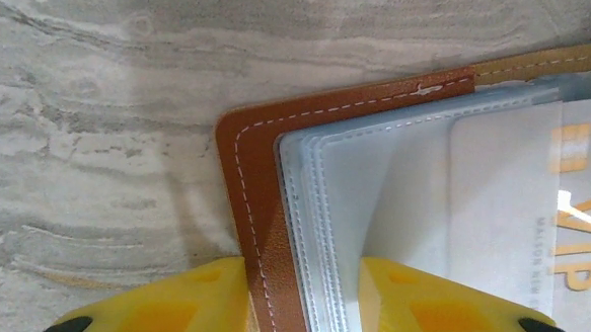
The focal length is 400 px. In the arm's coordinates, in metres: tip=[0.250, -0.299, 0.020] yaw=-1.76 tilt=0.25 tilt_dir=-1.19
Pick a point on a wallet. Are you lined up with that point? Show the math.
Wallet: pixel (265, 140)
Going straight down, the gripper lands at: (302, 275)
Gap right in the image ≈ -0.008 m
Gap up in the image ≈ 0.034 m
Image right, in the arm's axes = (cos(yaw), sin(yaw)) = (cos(-1.76), sin(-1.76)) = (-0.188, -0.982)
Image up, in the arm's axes = (-sin(yaw), cos(yaw)) = (0.982, -0.188)
Move = gap right · image right + gap up · image up = -0.008 · (-0.188, -0.982) + 0.034 · (0.982, -0.188) = (0.035, 0.001) m
Target = tip + move = (0.250, -0.299) + (0.035, 0.001) = (0.285, -0.298) m
Length of the move = √(0.035² + 0.001²) = 0.035 m
Lined up (within 0.02 m)? 0.035 ≥ 0.02, so no
